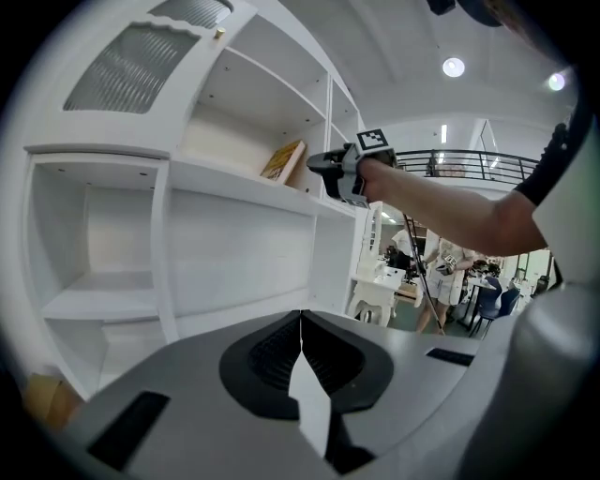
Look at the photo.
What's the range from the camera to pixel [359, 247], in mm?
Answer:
1463 millimetres.
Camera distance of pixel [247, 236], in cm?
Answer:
54.5 centimetres.
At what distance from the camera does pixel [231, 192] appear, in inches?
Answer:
15.3 inches.
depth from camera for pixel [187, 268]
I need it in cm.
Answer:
39.6 centimetres.
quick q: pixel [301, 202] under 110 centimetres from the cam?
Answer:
Yes.
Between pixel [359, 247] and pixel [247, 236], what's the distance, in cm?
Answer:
125.7 centimetres.
